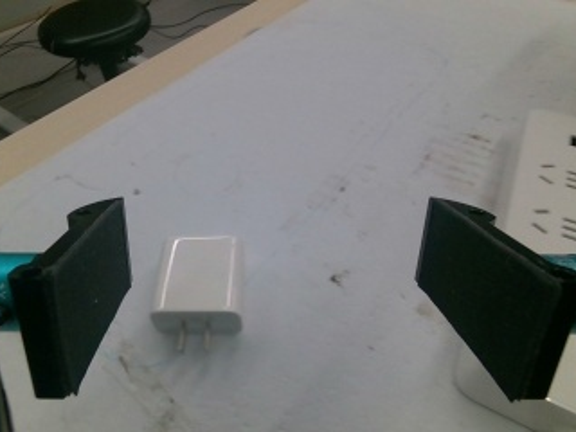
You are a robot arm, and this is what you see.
- depth at the power strip: 21.7 cm
- object width the charger: 4.2 cm
- the charger z-depth: 19.3 cm
